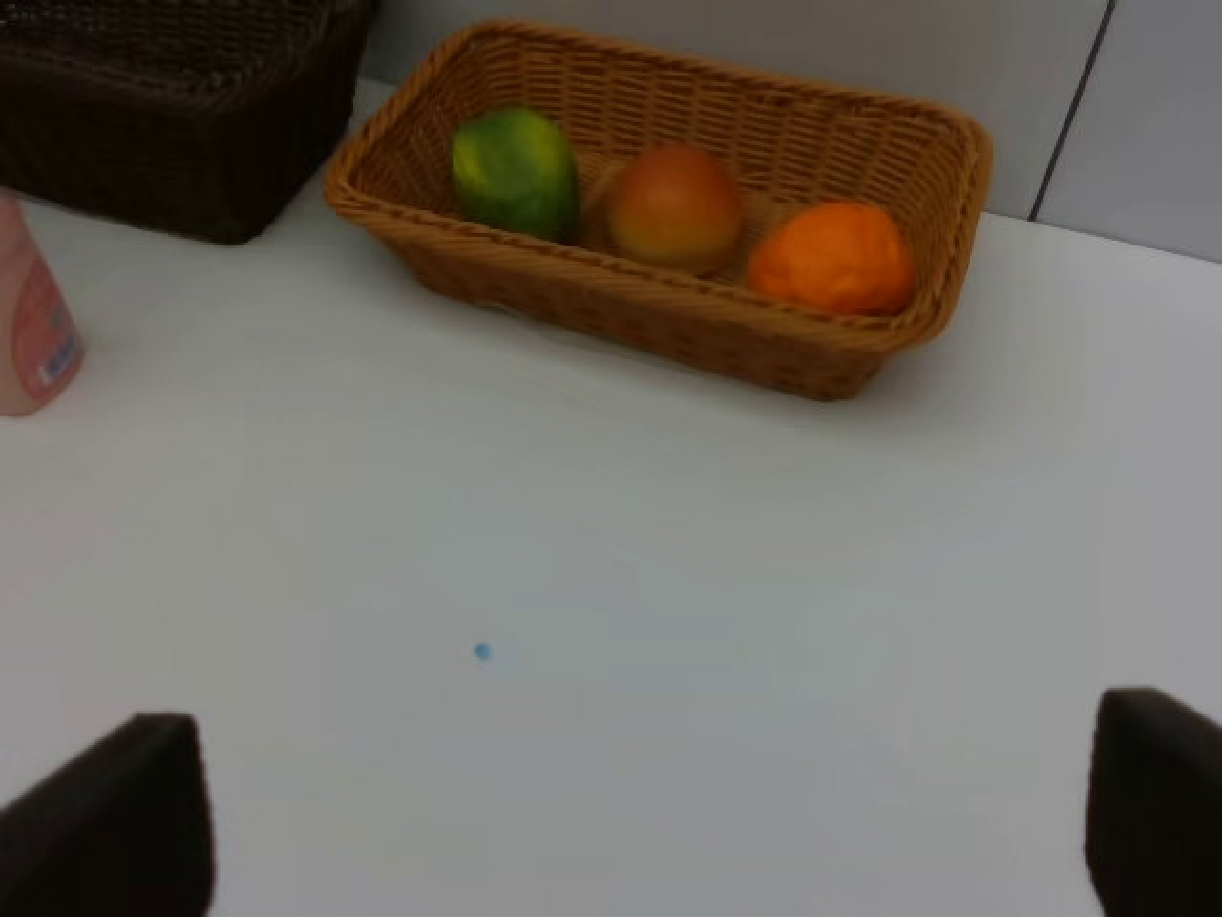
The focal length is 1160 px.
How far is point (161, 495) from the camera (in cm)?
47.6
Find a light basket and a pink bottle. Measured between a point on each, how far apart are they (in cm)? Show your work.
Light basket: pixel (613, 295), depth ≈ 49.6 cm
Pink bottle: pixel (29, 316), depth ≈ 47.8 cm
Difference in the image plane ≈ 23.8 cm
Depth difference = 49.6 - 47.8 = 1.8 cm
Total distance = √(difference in the image plane² + depth difference²) = √(23.8² + 1.8²) = 23.9 cm
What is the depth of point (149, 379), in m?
0.52
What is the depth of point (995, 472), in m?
0.51
